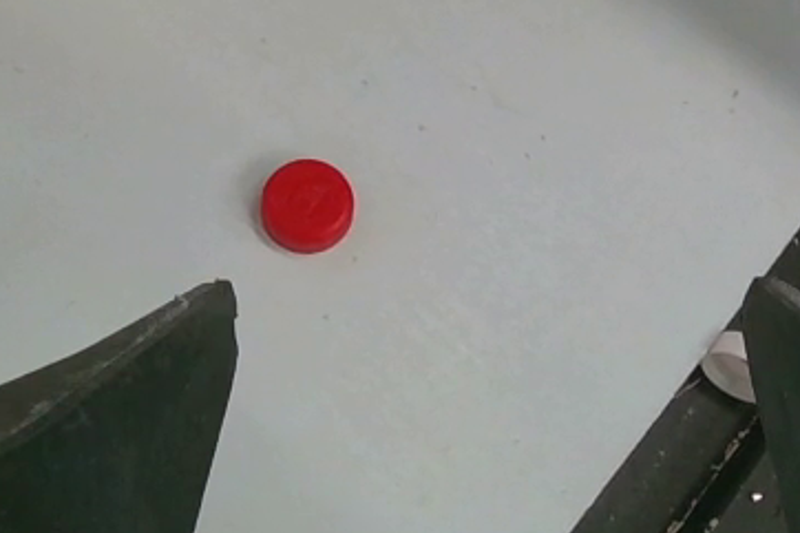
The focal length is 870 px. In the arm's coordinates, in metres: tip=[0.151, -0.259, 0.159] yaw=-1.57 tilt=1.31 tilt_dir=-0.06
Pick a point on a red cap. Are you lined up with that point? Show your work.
Red cap: pixel (308, 202)
Where the gripper would land if lowered vertically: (389, 439)
Offset right in the picture: about -0.033 m
Offset up in the picture: about 0.076 m
Picture right, in the arm's axes = (cos(yaw), sin(yaw)) = (cos(-1.57), sin(-1.57)) = (0.001, -1.000)
Picture up, in the arm's axes = (-sin(yaw), cos(yaw)) = (1.000, 0.001)
Move = offset right * picture right + offset up * picture up = -0.033 * (0.001, -1.000) + 0.076 * (1.000, 0.001) = (0.076, 0.033) m
New position = tip + move = (0.151, -0.259) + (0.076, 0.033) = (0.227, -0.226) m
Length of the move = sqrt(0.076^2 + 0.033^2) = 0.083 m
Lined up (within 0.02 m)? 0.083 >= 0.02, so no
